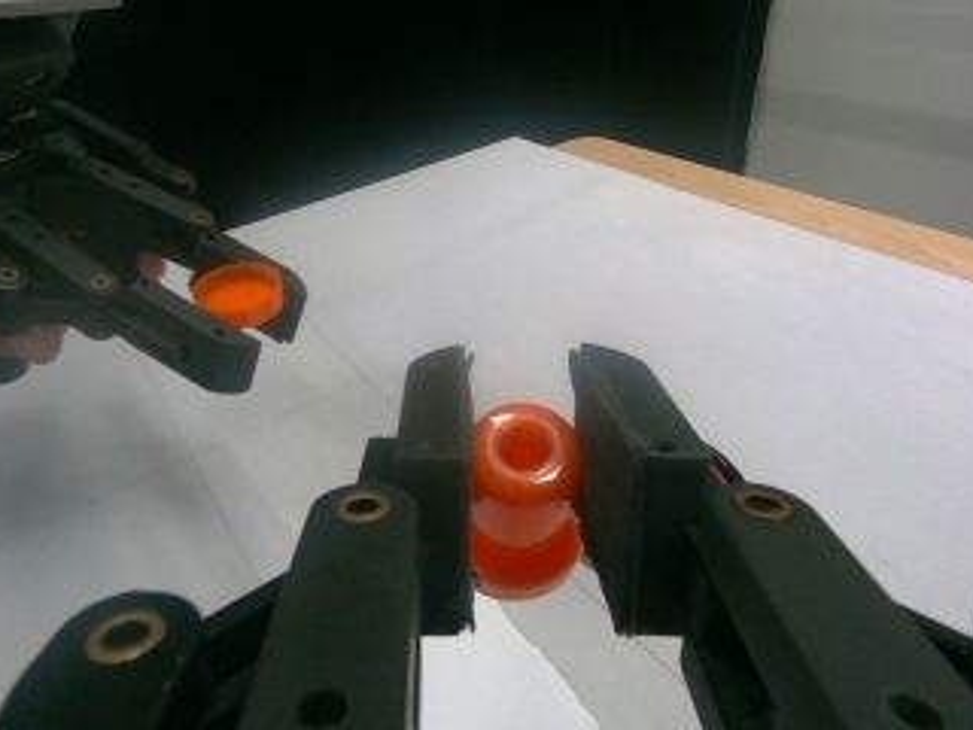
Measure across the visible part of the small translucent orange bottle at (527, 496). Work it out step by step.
Real size ≈ 3.1 cm
Edges: (527, 403), (527, 597)
Apparent size = 597 − 403 = 194 px
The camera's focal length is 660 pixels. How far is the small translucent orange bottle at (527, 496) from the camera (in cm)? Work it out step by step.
Depth = focal length × real size ÷ apparent size = 660 × 3.1 ÷ 194 = 10.5 cm
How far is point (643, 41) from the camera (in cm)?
121.2
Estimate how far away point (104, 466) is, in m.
0.307
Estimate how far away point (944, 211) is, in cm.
144.5
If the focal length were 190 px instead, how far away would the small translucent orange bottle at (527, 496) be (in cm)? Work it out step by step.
Depth = focal length × real size ÷ apparent size = 190 × 3.1 ÷ 194 = 3.0 cm
